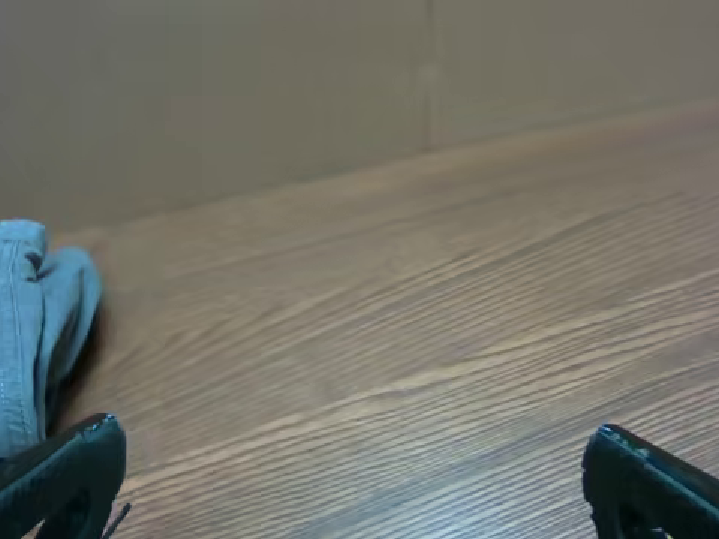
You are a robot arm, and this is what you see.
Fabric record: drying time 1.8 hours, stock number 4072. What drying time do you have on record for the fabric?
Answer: 1.8 hours
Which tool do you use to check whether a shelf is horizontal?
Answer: A spirit level
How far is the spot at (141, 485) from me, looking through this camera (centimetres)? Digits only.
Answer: 27.8
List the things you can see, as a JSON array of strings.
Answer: ["blue fabric", "wood-grained surface", "plain greyish-brown backing", "two dark gripper fingers"]
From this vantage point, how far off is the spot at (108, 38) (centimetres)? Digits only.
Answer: 47.9
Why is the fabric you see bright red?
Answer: It isn't red; the fabric is blue.
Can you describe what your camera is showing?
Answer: A piece of blue fabric sits at the left edge of a wood-grained surface with a plain greyish-brown backing behind it, and two dark gripper fingers show at the bottom corners.
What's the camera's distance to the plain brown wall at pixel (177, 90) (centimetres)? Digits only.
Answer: 52.7
